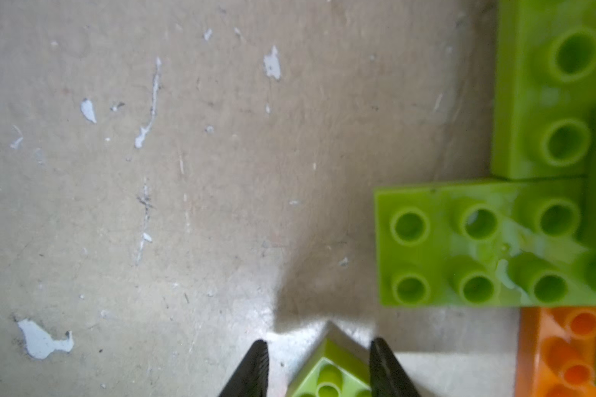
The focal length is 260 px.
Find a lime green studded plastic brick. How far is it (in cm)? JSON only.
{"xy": [475, 243], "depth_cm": 6.7}
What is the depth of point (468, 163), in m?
0.081
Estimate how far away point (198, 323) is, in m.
0.109
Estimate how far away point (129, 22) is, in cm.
8.6
